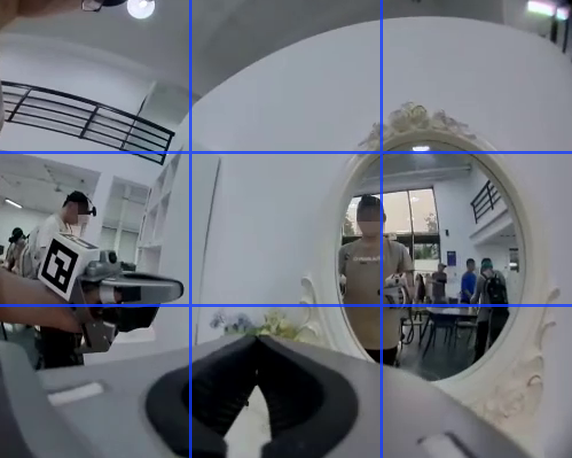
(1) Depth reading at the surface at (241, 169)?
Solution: 918mm
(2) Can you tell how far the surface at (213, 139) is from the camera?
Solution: 1344mm
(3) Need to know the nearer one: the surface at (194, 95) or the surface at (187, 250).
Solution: the surface at (187, 250)
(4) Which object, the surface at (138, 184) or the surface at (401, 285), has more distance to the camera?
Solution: the surface at (138, 184)
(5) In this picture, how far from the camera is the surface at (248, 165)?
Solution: 882mm
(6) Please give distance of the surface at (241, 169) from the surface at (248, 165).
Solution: 59mm
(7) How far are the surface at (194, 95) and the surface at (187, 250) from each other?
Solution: 4752mm
